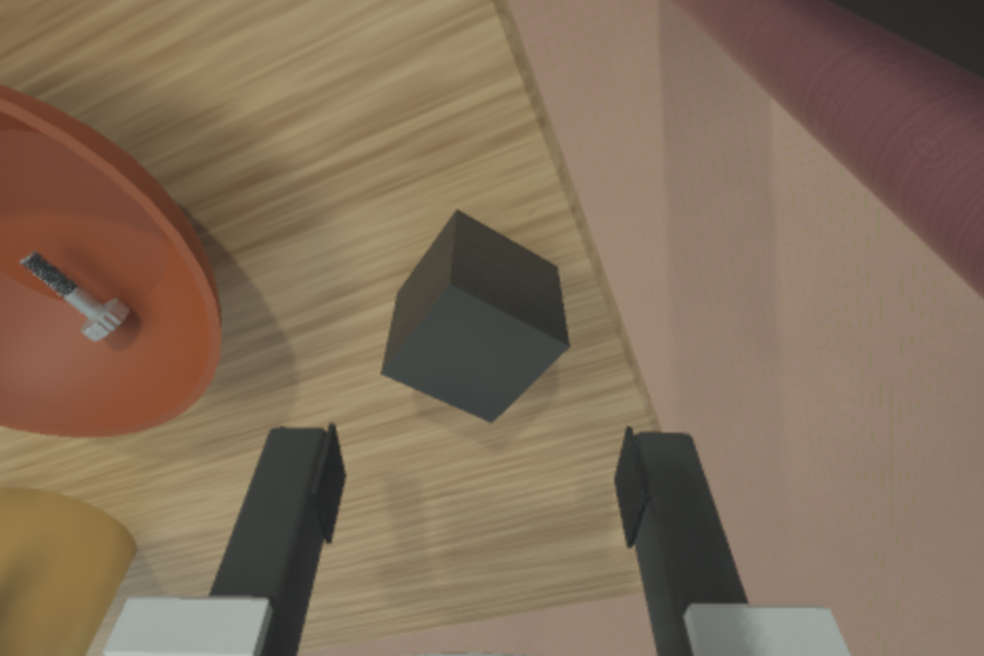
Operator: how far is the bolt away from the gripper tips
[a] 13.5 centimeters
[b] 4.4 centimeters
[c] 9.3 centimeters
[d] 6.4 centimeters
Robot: [a]
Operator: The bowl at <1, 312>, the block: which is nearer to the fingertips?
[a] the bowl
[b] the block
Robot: [b]
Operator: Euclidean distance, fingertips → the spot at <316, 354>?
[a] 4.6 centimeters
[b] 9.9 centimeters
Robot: [b]
